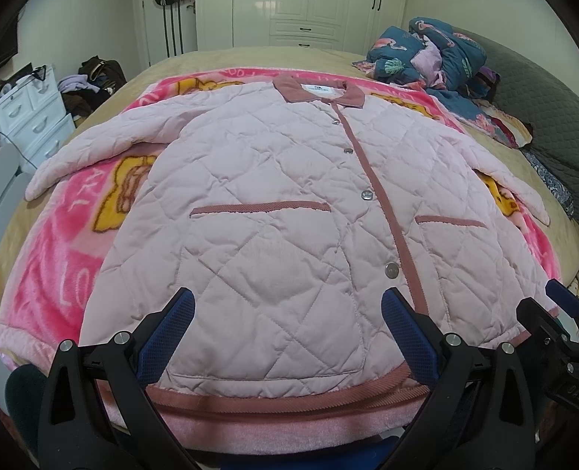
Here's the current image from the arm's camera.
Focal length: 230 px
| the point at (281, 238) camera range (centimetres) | 19.9 |
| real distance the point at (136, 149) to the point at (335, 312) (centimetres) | 41.4 |
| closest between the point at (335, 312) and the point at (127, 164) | point at (335, 312) |
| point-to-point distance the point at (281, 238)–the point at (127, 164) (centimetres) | 31.1 |
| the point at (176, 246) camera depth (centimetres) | 19.6 |
